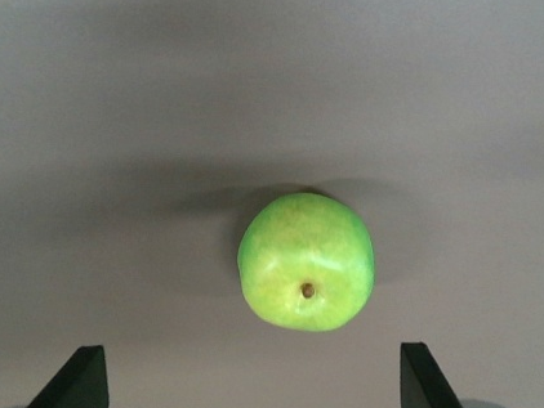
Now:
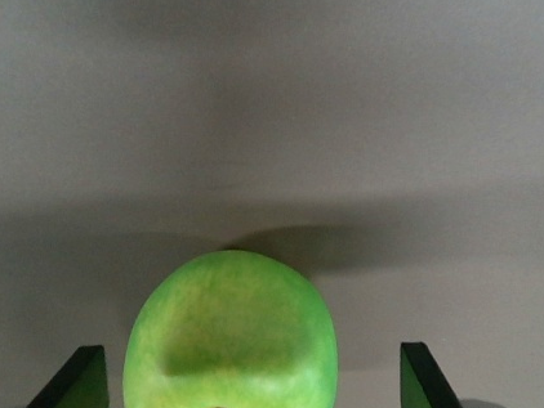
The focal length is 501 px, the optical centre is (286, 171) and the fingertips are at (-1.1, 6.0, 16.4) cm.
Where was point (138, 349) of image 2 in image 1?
[254, 247]
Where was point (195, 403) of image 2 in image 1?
[294, 274]
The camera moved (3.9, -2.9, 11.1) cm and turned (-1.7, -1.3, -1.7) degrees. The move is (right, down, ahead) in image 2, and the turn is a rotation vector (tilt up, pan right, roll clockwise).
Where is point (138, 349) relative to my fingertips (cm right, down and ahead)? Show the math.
Same point in image 1: (254, 247)
Lens distortion: small
Without the rotation = (254, 247) rotated by (1.7, 1.3, 1.7) degrees = (263, 231)
Parallax in x = 263 - 138 = 125 px
Pixels from centre = 263 - 286 = -23 px
Depth = (focal length * move right - pixels from centre * move ahead) / parallax = (501 * 3.9 - (-23) * 11.1) / 125 = (1953.9 - (-255.3)) / 125 = 2209.2 / 125 = 17.7 cm
Right of the camera = (x - centre x) * depth / focal length = (138 - 286) * 17.7 / 501 = -5.2 cm
Down from the camera = (y - centre y) * depth / focal length = (349 - 171) * 17.7 / 501 = 6.3 cm
Offset = (right, down, depth) - fingertips = (-5.2, 6.3, 17.7) - (-1.1, 6.0, 16.4) = (-4.1, 0.3, 1.3) cm
Between the fingers? maybe
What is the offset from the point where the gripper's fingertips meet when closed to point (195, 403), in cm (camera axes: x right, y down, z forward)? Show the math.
Same point in image 1: (294, 274)
Lens distortion: small
Without the rotation = (294, 274) rotated by (1.7, 1.3, 1.7) degrees = (302, 259)
Parallax in y = 259 - 403 = -144 px
Pixels from centre = 259 - 171 = 88 px
Depth = (focal length * move down - pixels from centre * move ahead) / parallax = (501 * (-2.9) - 88 * 11.1) / (-144) = (-1452.9 - 976.8) / (-144) = -2429.7 / (-144) = 16.9 cm
Right of the camera = (x - centre x) * depth / focal length = (195 - 286) * 16.9 / 501 = -3.1 cm
Down from the camera = (y - centre y) * depth / focal length = (403 - 171) * 16.9 / 501 = 7.8 cm
Offset = (right, down, depth) - fingertips = (-3.1, 7.8, 16.9) - (-1.1, 6.0, 16.4) = (-2.0, 1.8, 0.5) cm
Between the fingers? no
